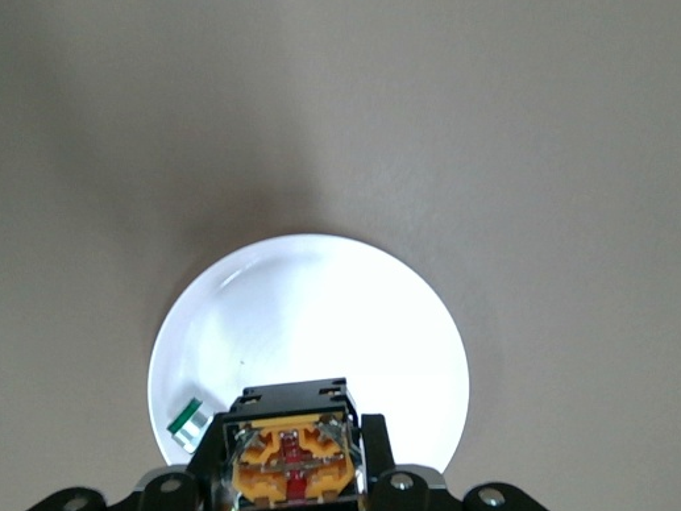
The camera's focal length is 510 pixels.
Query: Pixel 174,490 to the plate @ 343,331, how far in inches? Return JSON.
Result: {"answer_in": 7.6}
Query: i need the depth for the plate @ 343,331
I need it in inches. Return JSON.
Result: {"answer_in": 11.8}
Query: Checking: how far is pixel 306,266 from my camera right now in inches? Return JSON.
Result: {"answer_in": 11.6}
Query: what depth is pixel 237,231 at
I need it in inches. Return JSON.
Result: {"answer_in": 11.7}
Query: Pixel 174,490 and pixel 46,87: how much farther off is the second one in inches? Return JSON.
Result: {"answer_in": 6.7}
